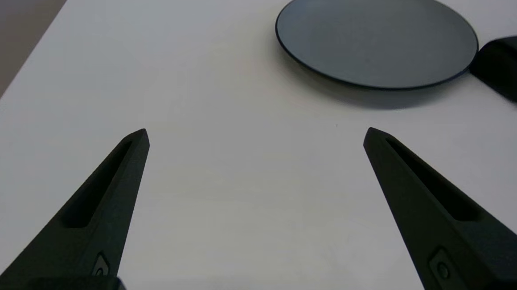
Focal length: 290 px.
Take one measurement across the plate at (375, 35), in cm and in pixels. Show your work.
True span ~ 22.0 cm
Opposite edges: (275, 22), (477, 51)
Apparent span = sqrt((477 - 275)**2 + (51 - 22)**2) = 204 px
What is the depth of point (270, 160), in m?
0.26
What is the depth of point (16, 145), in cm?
28.9
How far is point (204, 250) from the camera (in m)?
0.21
